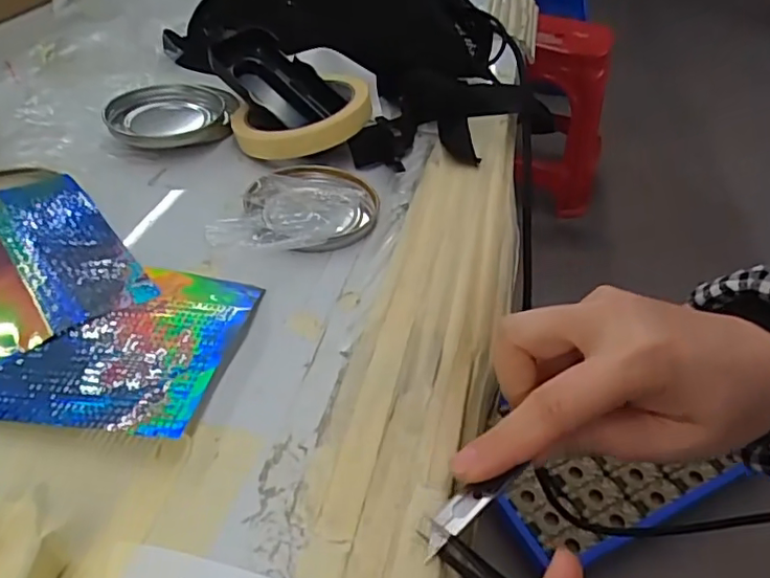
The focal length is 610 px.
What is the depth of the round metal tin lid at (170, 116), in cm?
43.4
